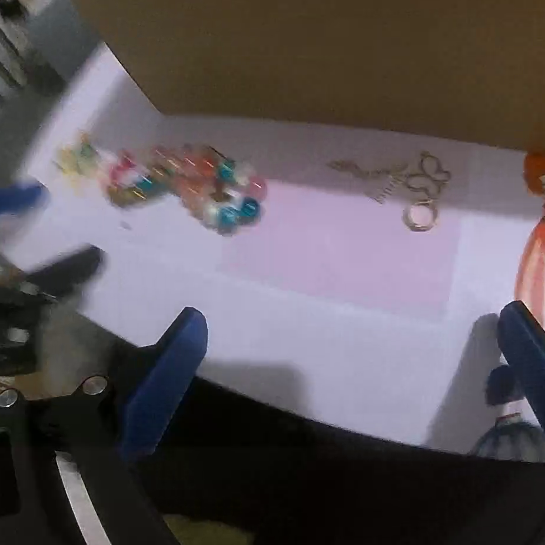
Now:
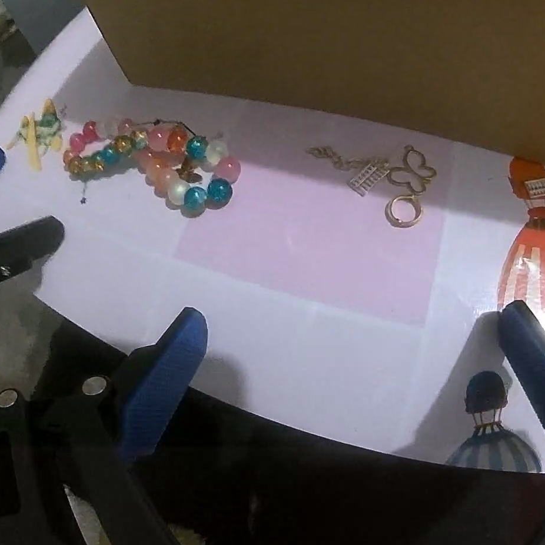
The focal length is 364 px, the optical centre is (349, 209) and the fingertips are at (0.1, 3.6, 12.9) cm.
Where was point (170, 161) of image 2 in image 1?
[202, 185]
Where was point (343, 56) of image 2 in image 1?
[352, 73]
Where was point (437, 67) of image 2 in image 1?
[442, 76]
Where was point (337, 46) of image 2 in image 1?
[345, 65]
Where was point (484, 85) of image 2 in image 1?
[490, 87]
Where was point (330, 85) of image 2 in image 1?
[344, 99]
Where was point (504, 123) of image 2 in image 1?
[515, 123]
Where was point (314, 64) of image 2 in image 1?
[326, 82]
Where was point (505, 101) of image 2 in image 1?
[513, 101]
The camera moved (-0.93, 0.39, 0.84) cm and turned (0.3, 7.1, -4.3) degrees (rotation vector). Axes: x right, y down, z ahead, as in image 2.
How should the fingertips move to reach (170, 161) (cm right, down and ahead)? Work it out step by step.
In image 1: (202, 185)
Lens distortion: too large to triangulate
Estimated depth ≈ 13.7 cm
Right of the camera ≈ -7.5 cm
Down from the camera ≈ -2.0 cm
Offset = (right, down, depth) - fingertips = (-7.5, -2.0, 13.7) - (0.1, 3.6, 12.9) = (-7.6, -5.6, 0.8) cm
Would closing now pinch that exact spot? no
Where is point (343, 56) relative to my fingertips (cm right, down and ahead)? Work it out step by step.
In image 1: (352, 73)
Lens distortion: small
With the camera's turn undone = (352, 73) rotated by (-0.3, -7.1, 4.3) degrees = (317, 73)
Disparity in x = 317 - 343 = -26 px
Pixels from centre = 317 - 349 = -32 px
Depth = (focal length * move right - pixels from centre * move ahead) / disparity = (364 * (-0.93) - (-32) * 0.84) / (-26) = (-338.52 - (-26.88)) / (-26) = -311.64 / (-26) = 12.0 cm
Right of the camera ≈ -0.2 cm
Down from the camera ≈ -5.4 cm
Offset = (right, down, depth) - fingertips = (-0.2, -5.4, 12.0) - (0.1, 3.6, 12.9) = (-0.3, -9.0, -0.9) cm
Would closing now pinch that exact spot? no
